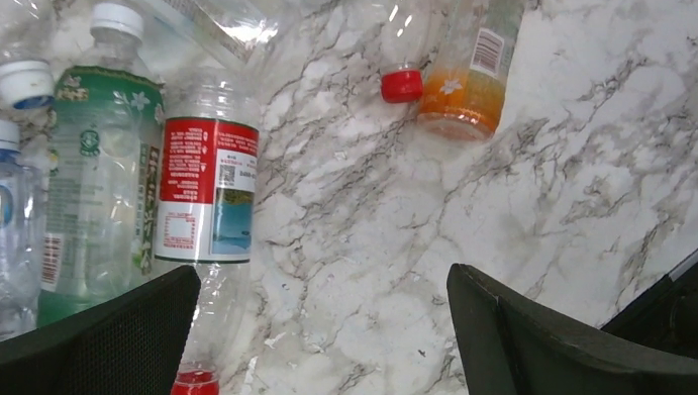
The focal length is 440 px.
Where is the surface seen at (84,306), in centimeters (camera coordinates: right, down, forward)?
(-15.5, 6.4, 25.0)

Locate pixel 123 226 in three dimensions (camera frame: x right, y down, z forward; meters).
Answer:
(-0.138, 0.018, 0.264)

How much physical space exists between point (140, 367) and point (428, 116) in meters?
0.285

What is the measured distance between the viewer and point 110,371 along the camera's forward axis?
91 mm

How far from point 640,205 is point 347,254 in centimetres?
31.6

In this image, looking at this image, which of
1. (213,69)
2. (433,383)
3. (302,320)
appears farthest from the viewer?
(433,383)

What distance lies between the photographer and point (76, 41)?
313 millimetres

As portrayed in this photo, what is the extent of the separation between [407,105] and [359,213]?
0.338 feet

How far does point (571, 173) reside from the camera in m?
0.427

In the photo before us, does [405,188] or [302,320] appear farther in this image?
[405,188]

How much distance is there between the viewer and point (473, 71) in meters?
0.331

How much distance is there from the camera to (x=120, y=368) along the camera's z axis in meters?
0.095

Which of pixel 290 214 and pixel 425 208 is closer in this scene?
pixel 290 214

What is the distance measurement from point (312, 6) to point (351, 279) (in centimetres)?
22.6

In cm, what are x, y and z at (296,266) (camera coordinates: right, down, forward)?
(-4.2, 5.5, 34.8)

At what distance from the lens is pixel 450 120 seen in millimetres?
335

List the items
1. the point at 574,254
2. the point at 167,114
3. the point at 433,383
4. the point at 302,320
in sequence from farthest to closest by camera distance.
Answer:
the point at 574,254
the point at 433,383
the point at 302,320
the point at 167,114

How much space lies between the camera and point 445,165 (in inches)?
15.34

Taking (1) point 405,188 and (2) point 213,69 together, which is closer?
(2) point 213,69

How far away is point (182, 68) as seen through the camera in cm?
33.2

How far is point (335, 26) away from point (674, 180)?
0.388m

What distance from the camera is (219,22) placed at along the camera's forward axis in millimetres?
286

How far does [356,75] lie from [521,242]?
8.47 inches
